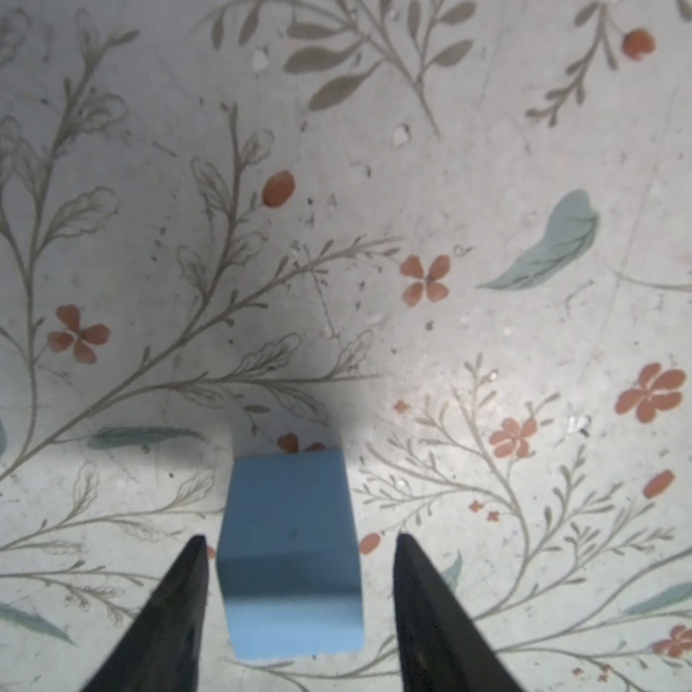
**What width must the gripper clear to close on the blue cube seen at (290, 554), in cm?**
About 2.9 cm across.

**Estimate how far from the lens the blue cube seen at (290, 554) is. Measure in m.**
About 0.085 m from the camera.

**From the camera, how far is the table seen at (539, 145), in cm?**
Somewhere near 8.7 cm.

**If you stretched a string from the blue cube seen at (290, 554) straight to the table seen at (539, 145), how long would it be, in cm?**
I'd say 9.5 cm.

